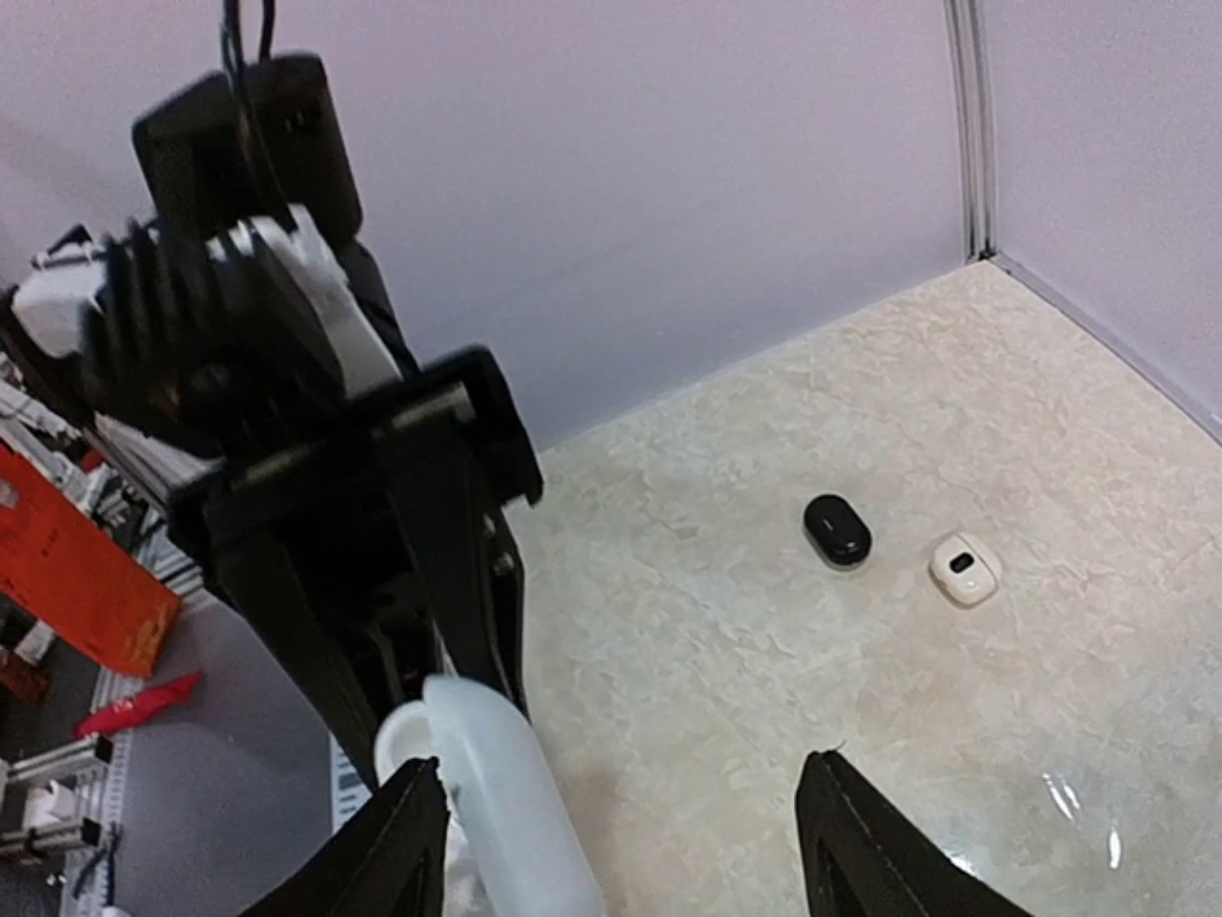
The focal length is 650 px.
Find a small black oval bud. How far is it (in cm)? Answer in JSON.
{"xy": [837, 530], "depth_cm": 47.6}
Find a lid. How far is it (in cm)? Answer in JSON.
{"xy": [501, 803], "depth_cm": 9.8}
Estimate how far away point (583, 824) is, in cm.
40.1
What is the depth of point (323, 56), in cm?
42.8
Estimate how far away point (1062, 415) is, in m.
0.489
